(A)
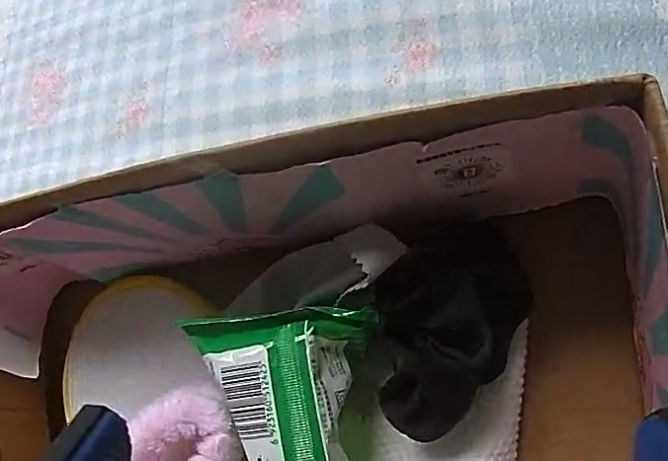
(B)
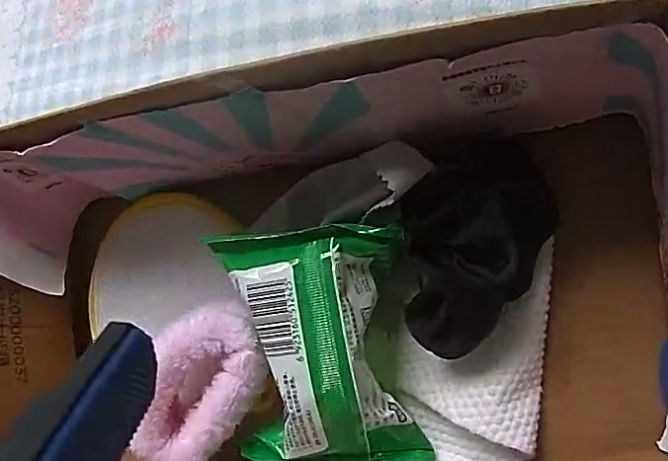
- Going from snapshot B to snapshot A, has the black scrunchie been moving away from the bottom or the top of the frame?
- the top
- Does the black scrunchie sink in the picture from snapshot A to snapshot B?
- no
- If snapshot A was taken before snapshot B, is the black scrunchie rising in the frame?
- yes
